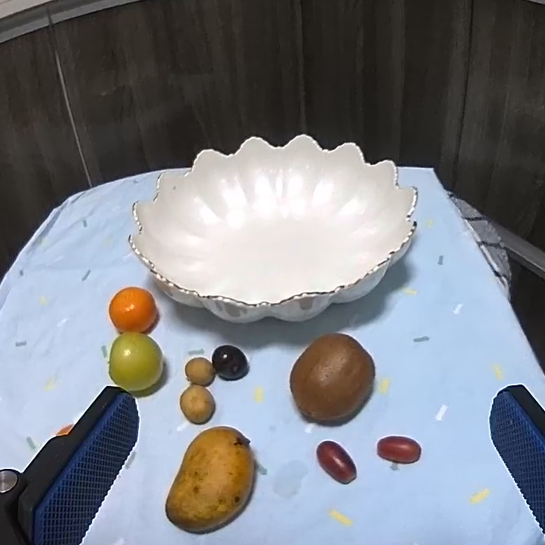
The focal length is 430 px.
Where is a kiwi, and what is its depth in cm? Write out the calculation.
Location: (332, 378)
Opposite edges: (300, 412), (364, 348)
Size in the image = sqrt((364 - 300)^2 + (412 - 348)^2) = 91 px
Actual size: about 6.3 cm
Distance = focal length * actual size / size in the image = 430 * 6.3 / 91 = 29.8 cm
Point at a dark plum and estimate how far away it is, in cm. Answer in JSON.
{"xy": [231, 361], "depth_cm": 32.2}
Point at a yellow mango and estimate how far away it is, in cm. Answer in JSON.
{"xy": [211, 479], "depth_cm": 23.2}
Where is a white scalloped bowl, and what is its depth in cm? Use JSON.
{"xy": [273, 230], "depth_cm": 47.6}
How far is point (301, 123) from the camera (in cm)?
85.3
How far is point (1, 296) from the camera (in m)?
0.40
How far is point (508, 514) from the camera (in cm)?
22.3
